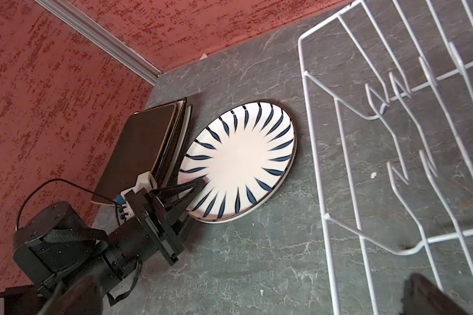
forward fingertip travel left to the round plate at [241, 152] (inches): 14.0
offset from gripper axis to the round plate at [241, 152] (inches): left by 0.2; down by 7.0
